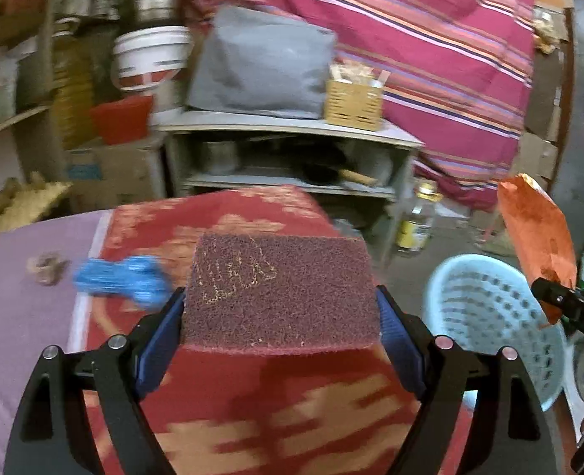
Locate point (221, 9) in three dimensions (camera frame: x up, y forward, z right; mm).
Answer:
(734, 568, -220)

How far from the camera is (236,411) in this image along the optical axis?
0.546 feet

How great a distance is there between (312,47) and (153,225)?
64.1cm

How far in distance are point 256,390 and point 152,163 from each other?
0.61 m

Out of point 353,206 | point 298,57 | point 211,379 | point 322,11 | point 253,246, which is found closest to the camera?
point 253,246

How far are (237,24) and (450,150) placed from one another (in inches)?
42.35

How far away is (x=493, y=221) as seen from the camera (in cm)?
118.3

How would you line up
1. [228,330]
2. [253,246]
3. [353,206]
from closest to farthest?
[228,330] → [253,246] → [353,206]

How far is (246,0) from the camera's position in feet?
2.17

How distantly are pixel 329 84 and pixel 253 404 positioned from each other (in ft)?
2.38

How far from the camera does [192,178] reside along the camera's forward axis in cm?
79.2

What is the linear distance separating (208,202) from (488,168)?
4.804 feet

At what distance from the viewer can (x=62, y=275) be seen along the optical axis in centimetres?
24.2

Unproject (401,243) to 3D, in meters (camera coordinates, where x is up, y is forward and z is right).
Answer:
(-0.030, 1.086, 0.491)

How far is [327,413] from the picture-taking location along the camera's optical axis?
0.557 ft

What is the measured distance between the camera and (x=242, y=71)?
2.141 ft

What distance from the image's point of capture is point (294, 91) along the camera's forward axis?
0.67 meters

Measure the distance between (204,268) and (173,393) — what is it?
142mm

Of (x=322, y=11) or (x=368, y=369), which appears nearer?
(x=368, y=369)

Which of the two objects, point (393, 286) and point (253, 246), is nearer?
point (253, 246)

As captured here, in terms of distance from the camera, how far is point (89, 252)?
0.28m

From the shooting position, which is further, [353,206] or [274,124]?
[353,206]

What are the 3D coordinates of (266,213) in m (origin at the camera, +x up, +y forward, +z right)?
(0.036, 0.391, -0.039)
